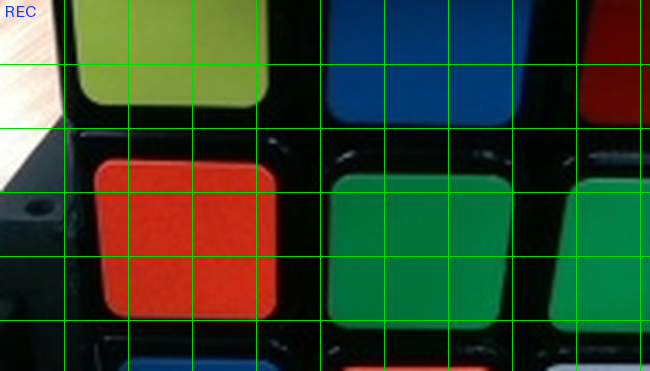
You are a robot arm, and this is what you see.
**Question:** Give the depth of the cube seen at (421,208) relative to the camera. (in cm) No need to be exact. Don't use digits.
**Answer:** Seven centimetres

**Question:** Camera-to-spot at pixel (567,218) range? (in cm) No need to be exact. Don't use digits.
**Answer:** Seven centimetres

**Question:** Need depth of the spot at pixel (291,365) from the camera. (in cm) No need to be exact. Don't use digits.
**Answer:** Seven centimetres

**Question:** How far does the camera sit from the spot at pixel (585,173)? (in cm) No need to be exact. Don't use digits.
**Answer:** Seven centimetres

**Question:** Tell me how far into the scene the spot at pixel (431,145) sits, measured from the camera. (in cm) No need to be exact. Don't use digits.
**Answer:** Seven centimetres

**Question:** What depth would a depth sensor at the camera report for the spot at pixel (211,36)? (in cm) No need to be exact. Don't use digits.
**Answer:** Six centimetres

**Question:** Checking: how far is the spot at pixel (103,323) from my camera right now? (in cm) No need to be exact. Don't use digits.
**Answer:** Seven centimetres

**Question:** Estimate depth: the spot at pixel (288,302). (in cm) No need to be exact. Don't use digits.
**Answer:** Seven centimetres

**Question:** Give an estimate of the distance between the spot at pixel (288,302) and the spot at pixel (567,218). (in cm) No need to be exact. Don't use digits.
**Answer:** Three centimetres

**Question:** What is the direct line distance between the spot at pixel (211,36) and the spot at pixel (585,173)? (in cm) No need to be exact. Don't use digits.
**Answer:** Three centimetres

